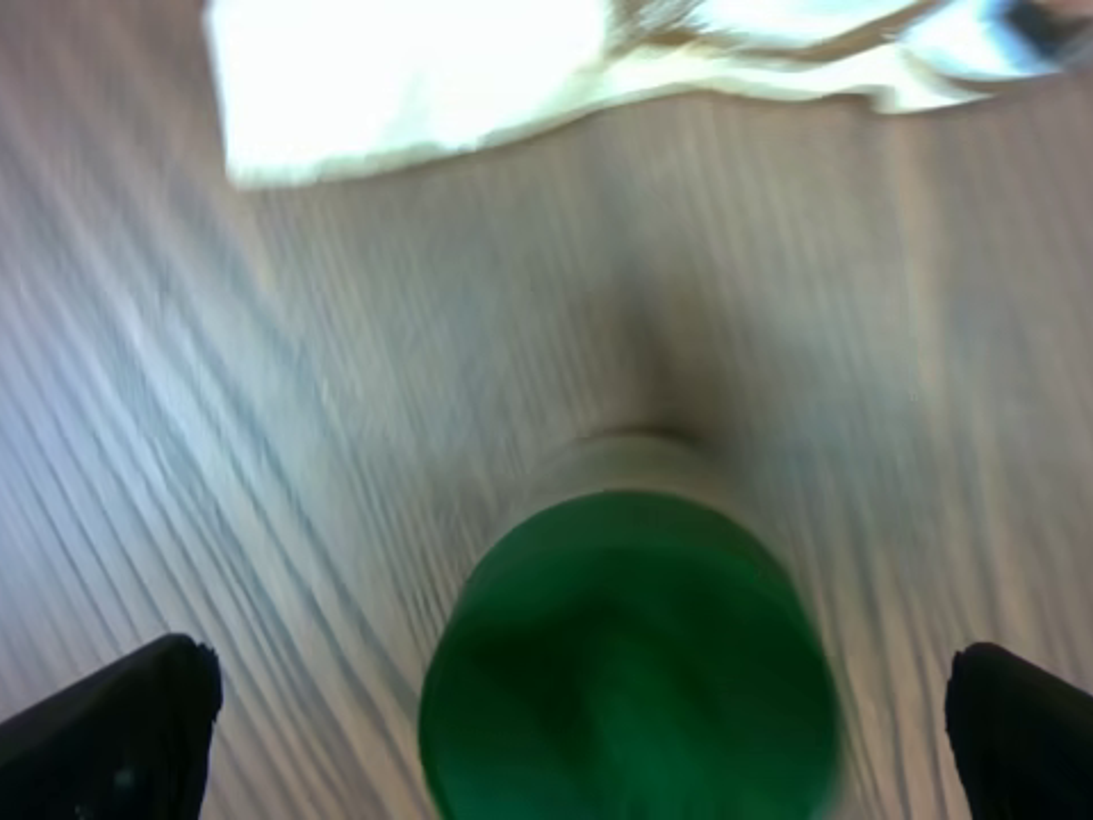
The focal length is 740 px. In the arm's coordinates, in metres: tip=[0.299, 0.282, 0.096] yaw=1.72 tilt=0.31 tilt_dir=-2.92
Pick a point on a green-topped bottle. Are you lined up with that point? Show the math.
Green-topped bottle: pixel (625, 641)
Going straight down, the gripper lands at: (597, 649)
Offset right in the picture ≈ 0.004 m
Offset up in the picture ≈ 0.001 m
Picture right, in the arm's axes = (cos(yaw), sin(yaw)) = (cos(1.72), sin(1.72)) = (-0.149, 0.989)
Picture up, in the arm's axes = (-sin(yaw), cos(yaw)) = (-0.989, -0.149)
Move = offset right × picture right + offset up × picture up = 0.004 × (-0.149, 0.989) + 0.001 × (-0.989, -0.149) = (-0.002, 0.004) m
New position = tip + move = (0.299, 0.282) + (-0.002, 0.004) = (0.297, 0.286) m
Length of the move = √((-0.002)² + 0.004²) = 0.004 m
Lined up (within 0.02 m)? 0.004 < 0.02, so yes
